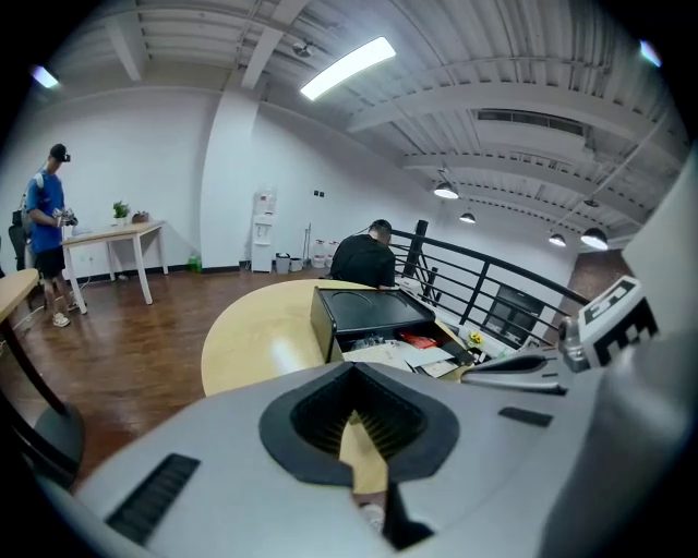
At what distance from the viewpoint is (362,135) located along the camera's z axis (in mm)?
2711

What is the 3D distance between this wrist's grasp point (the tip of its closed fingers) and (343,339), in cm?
14.7

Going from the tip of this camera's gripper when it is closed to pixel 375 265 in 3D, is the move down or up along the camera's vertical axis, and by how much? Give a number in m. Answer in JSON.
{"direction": "up", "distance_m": 0.166}

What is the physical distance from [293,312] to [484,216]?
6604mm

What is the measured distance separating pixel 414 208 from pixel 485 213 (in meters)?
2.635

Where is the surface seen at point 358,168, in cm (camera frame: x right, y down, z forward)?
(13.2, -233.4, 299.9)

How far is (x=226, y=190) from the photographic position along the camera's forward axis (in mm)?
1737

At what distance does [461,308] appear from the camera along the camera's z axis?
13.844ft

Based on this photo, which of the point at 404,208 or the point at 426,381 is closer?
the point at 426,381

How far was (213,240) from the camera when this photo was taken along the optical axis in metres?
1.857

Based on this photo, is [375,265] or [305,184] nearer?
[375,265]

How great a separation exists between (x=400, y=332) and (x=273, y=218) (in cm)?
246.2

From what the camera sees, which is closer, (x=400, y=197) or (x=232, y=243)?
(x=232, y=243)

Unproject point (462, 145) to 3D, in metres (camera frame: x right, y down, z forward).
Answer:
(2.143, -2.634, 2.272)

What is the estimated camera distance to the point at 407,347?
289 mm

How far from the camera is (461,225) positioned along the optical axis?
507.2 cm

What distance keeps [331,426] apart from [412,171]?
17.230 feet

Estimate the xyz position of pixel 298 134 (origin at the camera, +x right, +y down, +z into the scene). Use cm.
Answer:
(-86.5, -238.2, 207.0)

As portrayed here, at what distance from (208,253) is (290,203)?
1487 mm

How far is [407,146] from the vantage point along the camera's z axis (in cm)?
297.8

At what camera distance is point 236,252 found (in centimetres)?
216.1

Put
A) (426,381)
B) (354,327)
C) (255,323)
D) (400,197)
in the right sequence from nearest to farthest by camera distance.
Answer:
(426,381) → (354,327) → (255,323) → (400,197)

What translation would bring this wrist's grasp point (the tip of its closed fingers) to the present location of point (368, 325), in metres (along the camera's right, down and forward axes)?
(0.020, 0.021, 0.164)

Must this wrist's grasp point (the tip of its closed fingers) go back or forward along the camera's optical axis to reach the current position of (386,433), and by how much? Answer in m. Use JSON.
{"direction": "back", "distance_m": 0.032}

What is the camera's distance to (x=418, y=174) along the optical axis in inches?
161.92

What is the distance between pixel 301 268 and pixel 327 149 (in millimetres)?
2213

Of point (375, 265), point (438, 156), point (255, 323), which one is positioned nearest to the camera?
point (255, 323)
